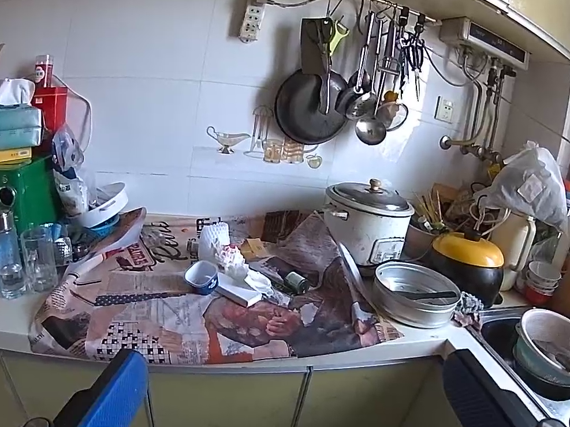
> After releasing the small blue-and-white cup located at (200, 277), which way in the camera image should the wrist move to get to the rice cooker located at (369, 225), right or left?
Right
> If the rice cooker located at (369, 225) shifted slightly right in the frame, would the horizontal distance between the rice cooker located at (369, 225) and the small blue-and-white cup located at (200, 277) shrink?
No
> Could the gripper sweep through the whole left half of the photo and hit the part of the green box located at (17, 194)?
Yes
